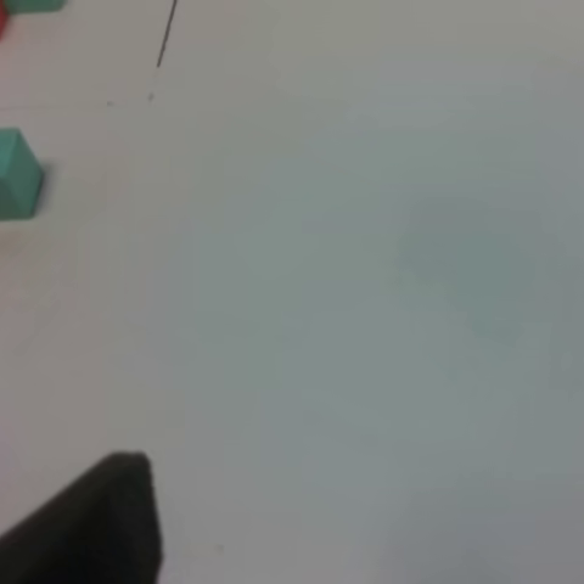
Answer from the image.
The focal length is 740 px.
Distance from the end of the fingers to the teal cube seen at (16,170), please. Answer in millimeters.
401
